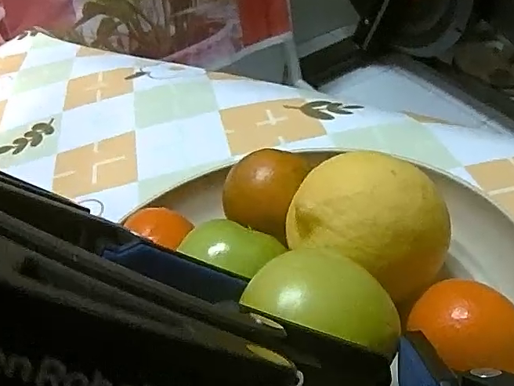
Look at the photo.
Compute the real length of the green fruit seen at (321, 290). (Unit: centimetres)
about 3.8 cm
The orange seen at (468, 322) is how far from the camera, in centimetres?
about 18.1 cm
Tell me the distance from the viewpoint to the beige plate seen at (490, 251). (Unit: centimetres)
about 22.3 cm
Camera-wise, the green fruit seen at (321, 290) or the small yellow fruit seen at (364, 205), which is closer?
the green fruit
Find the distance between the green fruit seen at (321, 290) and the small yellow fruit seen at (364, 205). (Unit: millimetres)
about 56 mm
